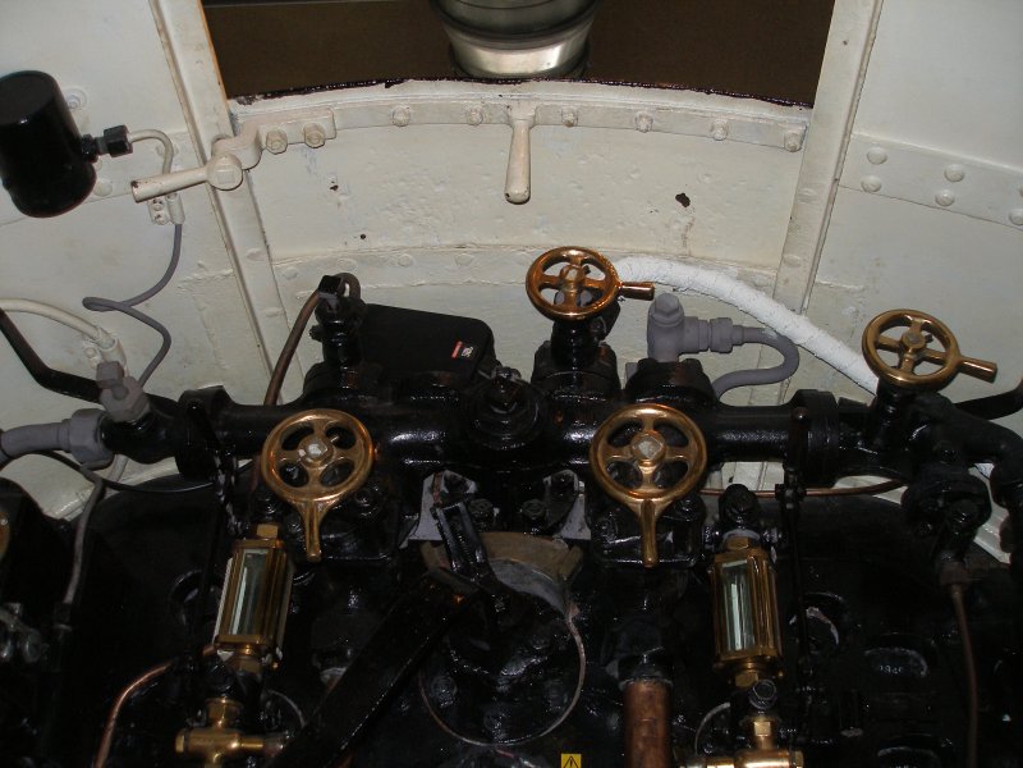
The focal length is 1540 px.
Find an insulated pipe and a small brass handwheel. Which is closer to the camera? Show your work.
Insulated pipe: at (751, 307), depth ≈ 206.9 cm
Small brass handwheel: at (648, 464), depth ≈ 163.3 cm
Compare the depths: 163.3 < 206.9
Answer: small brass handwheel
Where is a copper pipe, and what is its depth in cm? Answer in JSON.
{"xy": [822, 490], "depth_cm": 188.9}
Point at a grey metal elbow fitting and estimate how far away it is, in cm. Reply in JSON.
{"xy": [686, 332], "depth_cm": 202.5}
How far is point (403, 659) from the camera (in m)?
1.55
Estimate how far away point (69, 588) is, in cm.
176.7
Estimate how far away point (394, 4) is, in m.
2.40
